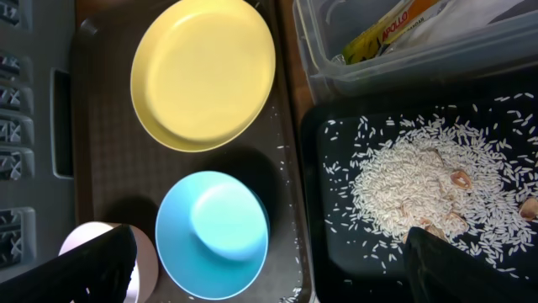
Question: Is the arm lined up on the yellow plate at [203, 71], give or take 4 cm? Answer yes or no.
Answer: no

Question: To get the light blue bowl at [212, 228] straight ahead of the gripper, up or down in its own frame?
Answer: down

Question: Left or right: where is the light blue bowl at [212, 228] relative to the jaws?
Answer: left

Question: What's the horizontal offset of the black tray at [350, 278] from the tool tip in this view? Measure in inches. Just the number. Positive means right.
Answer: 3.1

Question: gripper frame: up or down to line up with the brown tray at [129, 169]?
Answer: down

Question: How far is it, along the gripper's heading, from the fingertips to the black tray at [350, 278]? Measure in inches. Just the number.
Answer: 4.6

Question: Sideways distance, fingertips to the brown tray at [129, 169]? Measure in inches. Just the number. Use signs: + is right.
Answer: -6.9

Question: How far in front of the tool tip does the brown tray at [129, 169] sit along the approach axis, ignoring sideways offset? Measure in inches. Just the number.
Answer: 9.1

